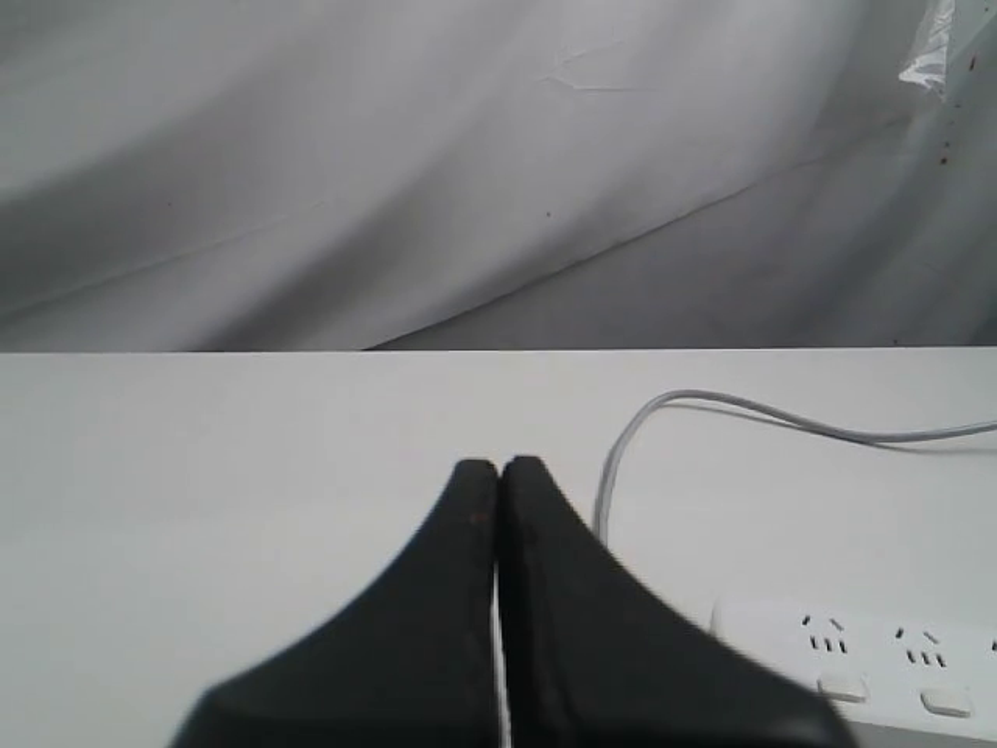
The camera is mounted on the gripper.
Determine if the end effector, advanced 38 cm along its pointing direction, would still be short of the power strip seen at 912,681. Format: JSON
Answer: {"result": false}
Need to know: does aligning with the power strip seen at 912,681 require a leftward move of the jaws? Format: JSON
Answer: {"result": false}
